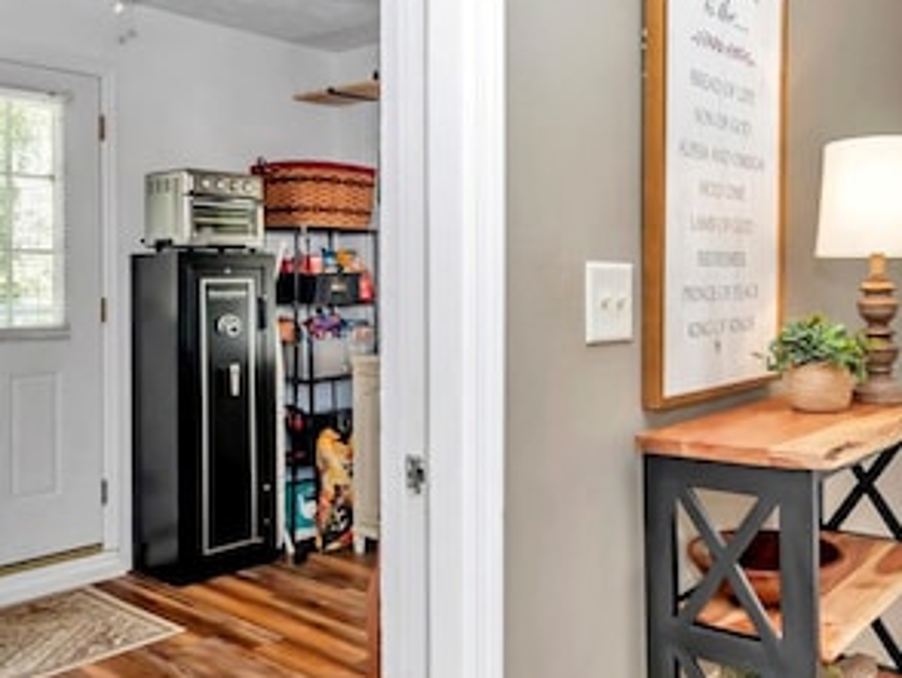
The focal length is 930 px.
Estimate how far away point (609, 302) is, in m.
1.46
